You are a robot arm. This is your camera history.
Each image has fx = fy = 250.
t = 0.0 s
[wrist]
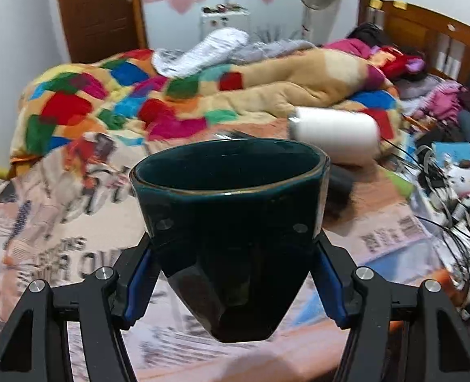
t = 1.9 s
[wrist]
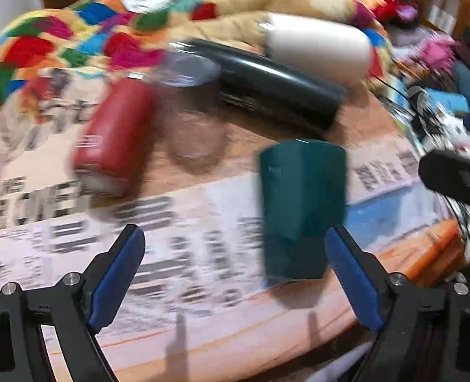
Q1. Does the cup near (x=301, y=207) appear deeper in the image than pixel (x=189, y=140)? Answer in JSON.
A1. {"result": false}

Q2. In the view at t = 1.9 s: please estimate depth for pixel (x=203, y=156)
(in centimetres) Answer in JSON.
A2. {"result_cm": 23.5}

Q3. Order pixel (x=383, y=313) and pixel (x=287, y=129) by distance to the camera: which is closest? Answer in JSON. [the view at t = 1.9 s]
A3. {"result": "pixel (x=383, y=313)"}

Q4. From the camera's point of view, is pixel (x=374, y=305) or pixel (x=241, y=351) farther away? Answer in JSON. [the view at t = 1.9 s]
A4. {"result": "pixel (x=241, y=351)"}

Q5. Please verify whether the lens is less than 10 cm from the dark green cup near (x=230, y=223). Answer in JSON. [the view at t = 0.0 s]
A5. {"result": true}

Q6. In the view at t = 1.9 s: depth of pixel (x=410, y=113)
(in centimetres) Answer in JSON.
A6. {"result_cm": 54.9}

